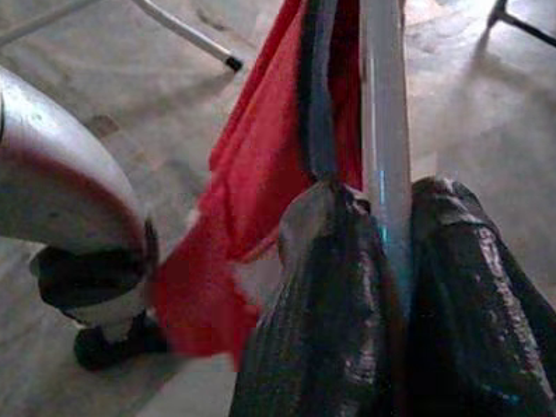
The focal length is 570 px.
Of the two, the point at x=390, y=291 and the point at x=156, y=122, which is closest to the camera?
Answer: The point at x=390, y=291.
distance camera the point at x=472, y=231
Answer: 7.0cm.
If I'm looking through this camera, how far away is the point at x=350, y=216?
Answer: 7.5cm.
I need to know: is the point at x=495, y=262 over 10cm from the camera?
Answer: No.
